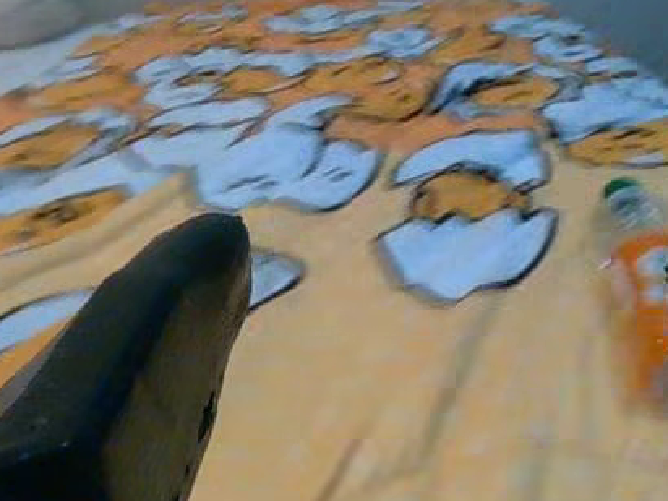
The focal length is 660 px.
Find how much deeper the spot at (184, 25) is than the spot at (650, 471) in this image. 869 millimetres
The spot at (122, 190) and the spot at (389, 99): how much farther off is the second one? 120 millimetres
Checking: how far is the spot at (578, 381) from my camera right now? 335 millimetres
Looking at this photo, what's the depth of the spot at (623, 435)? 309 millimetres
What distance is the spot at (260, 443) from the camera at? 332 millimetres
